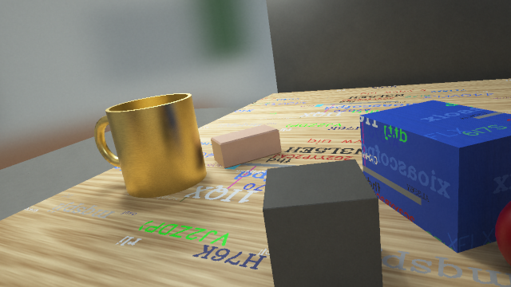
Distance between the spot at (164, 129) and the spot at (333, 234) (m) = 0.20
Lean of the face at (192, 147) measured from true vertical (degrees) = 0
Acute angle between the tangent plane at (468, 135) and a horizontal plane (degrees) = 0
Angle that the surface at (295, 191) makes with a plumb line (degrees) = 90
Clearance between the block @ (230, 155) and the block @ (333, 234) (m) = 0.16
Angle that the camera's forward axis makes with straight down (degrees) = 74
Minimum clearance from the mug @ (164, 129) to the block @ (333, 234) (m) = 0.14
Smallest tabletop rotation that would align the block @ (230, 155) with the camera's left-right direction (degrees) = 24
